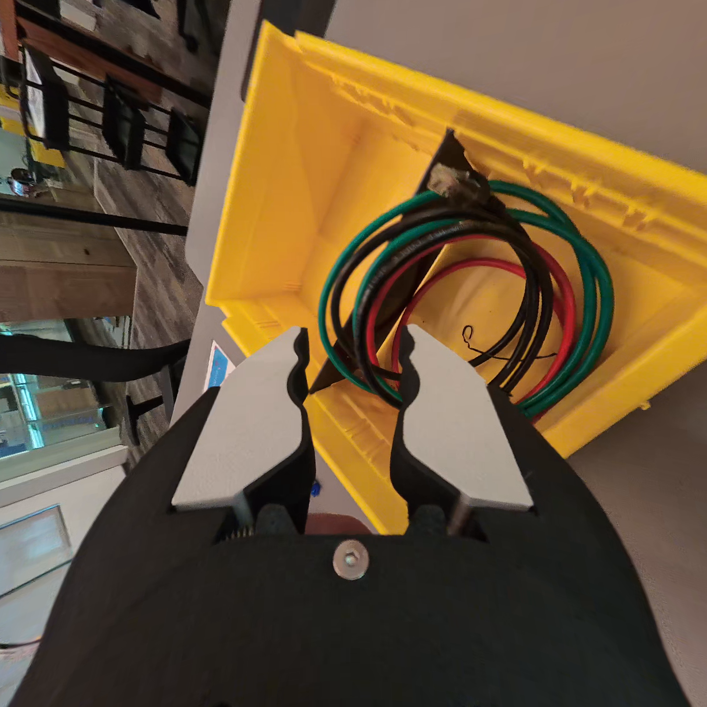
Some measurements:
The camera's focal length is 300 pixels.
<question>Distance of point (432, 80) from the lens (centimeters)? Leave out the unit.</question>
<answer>13.0</answer>
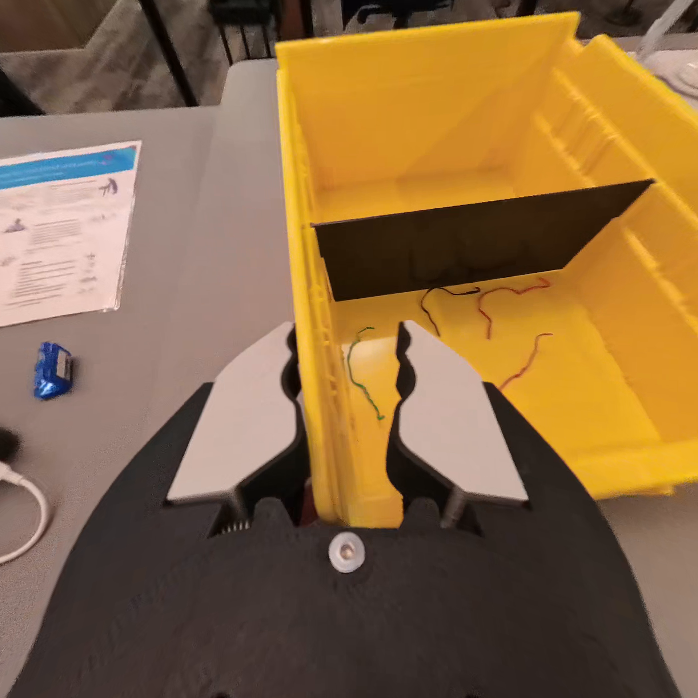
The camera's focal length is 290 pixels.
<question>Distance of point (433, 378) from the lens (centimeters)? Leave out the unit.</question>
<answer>9.2</answer>
